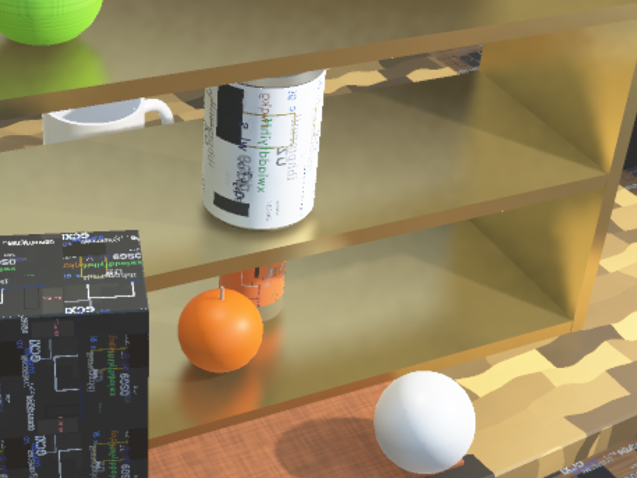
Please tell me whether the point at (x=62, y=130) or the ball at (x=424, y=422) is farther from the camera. point at (x=62, y=130)
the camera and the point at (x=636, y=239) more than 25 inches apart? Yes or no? yes
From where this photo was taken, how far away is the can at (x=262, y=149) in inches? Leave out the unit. 29.7
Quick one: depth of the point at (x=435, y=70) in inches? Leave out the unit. 52.5
